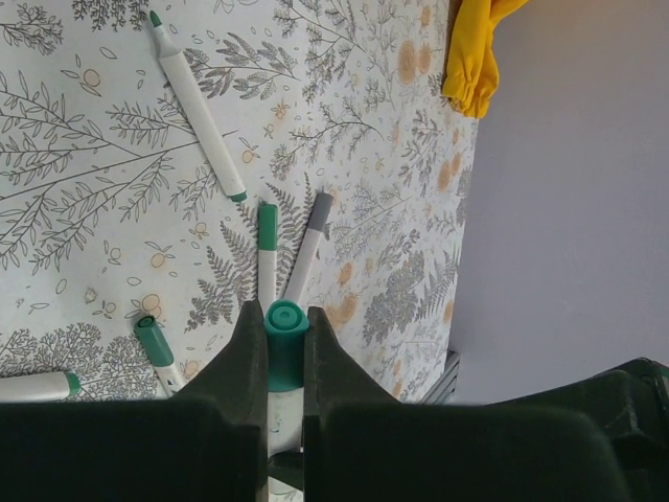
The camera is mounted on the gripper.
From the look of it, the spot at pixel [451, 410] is 3 cm from the camera.
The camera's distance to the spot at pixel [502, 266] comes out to 75 cm.
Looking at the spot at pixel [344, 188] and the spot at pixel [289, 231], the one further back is the spot at pixel [344, 188].
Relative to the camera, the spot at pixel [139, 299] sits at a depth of 24 cm.
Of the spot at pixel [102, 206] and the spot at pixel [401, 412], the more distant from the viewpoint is the spot at pixel [102, 206].
